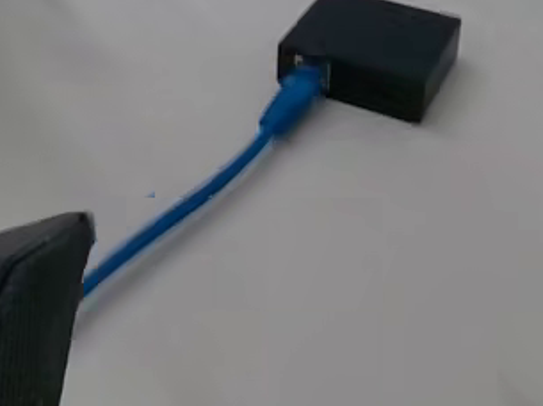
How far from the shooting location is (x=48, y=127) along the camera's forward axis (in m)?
0.251

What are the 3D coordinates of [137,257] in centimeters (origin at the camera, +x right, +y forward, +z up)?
(-4.0, 20.9, -1.6)

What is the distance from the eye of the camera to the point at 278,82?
27.1 cm

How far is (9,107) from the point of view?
0.848ft

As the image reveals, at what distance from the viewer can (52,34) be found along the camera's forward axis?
0.290m

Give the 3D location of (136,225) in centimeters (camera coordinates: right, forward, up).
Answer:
(-4.1, 21.5, -0.7)

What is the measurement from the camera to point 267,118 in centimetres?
23.3

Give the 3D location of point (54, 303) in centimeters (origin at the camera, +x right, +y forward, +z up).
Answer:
(-2.6, 8.5, -1.2)

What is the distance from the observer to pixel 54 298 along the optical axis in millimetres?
85

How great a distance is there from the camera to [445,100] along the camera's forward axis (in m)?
0.261

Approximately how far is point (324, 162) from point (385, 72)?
3.7 cm

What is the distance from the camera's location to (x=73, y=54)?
11.09 inches

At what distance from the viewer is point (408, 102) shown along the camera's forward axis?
0.243 m
